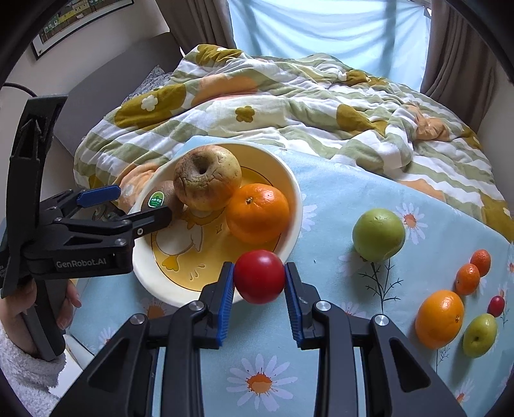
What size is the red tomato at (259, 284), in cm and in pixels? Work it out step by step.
Real size ≈ 3.2 cm
Endpoints: (259, 249), (259, 304)
Apparent size = 304 - 249 = 55 px
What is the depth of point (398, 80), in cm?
79.3
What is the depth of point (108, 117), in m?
0.589
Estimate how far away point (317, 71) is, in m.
0.699
